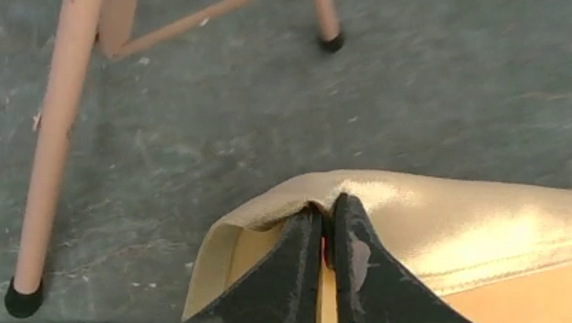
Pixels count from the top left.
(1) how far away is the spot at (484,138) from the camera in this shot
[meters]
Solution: 0.513 m
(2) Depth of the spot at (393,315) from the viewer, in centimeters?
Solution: 8.0 cm
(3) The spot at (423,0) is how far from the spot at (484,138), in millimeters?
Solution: 133 mm
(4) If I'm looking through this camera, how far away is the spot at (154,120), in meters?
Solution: 0.432 m
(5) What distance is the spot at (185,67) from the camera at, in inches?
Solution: 17.6 in
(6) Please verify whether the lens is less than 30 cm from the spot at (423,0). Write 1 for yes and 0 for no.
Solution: 0
